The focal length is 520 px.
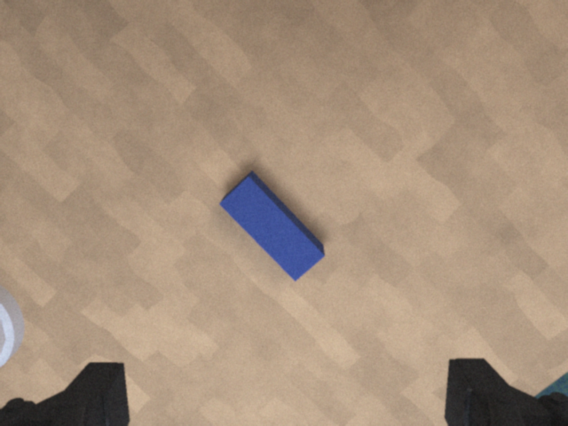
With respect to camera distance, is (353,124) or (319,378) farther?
(319,378)

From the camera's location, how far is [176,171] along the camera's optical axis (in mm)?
418

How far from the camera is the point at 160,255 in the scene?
0.436 m

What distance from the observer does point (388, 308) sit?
44.1cm

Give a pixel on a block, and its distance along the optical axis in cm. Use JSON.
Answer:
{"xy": [272, 225], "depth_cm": 39.7}

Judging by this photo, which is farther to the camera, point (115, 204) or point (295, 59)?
point (115, 204)

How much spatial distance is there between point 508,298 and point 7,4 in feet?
1.498

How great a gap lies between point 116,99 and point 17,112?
8.0cm

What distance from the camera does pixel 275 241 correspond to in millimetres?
400

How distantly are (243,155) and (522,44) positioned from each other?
22.4 cm

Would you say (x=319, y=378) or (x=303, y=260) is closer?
(x=303, y=260)

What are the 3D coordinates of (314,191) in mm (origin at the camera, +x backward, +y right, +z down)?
(-418, 25, -17)

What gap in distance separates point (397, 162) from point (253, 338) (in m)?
0.193

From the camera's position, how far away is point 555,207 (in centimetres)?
41.4

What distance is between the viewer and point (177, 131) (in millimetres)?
410

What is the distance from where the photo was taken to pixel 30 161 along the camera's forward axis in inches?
16.52

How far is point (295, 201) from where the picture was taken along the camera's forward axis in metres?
0.420

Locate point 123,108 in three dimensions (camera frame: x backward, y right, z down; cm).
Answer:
(-40.7, -12.5, -8.1)
